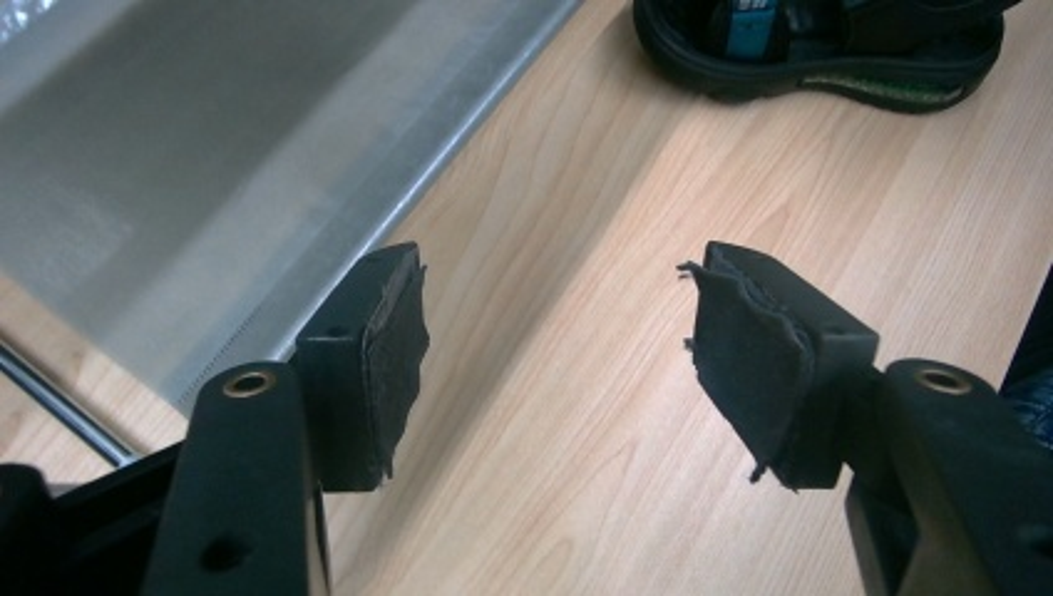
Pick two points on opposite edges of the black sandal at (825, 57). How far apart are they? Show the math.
Actual span ≈ 17.0 cm
Edge pixels: (651, 57), (997, 57)
Span in pixels = 997 - 651 = 346 px
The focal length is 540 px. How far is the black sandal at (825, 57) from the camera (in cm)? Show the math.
Distance from the camera = focal length * actual span / span in pixels = 540 * 17.0 / 346 = 26.5 cm
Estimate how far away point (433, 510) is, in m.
0.226
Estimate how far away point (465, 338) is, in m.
0.249
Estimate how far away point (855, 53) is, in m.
0.268
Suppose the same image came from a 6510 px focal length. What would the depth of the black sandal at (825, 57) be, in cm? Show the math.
Distance from the camera = focal length * actual span / span in pixels = 6510 * 17.0 / 346 = 319.9 cm
